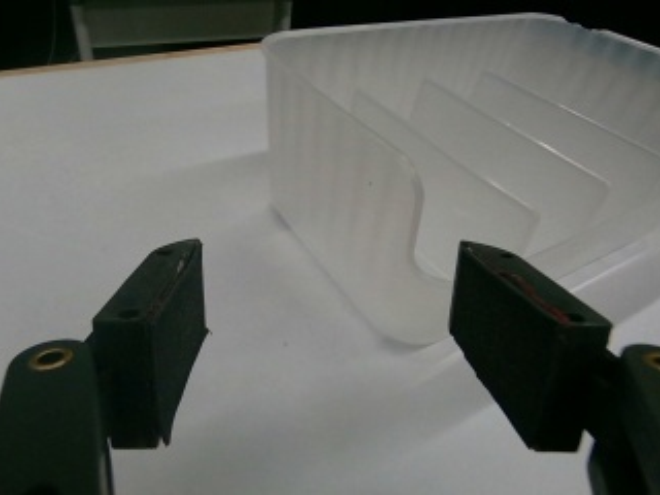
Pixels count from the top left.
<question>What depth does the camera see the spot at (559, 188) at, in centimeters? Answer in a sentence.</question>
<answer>The camera sees the spot at (559, 188) at a depth of 23.6 centimeters.</answer>
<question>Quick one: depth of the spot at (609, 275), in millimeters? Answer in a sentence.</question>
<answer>The spot at (609, 275) lies at roughly 268 millimeters from the camera.</answer>
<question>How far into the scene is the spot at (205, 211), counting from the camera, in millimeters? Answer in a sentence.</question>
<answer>Looking through the camera, the spot at (205, 211) is about 250 millimeters away.</answer>
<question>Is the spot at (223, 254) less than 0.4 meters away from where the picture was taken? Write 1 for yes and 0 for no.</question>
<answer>1</answer>
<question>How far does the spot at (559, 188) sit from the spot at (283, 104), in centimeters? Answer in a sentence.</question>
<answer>The spot at (283, 104) and the spot at (559, 188) are 14.4 centimeters apart.</answer>
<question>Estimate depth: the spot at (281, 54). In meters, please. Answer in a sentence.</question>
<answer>Measured from the camera, the spot at (281, 54) is 0.217 meters away.</answer>
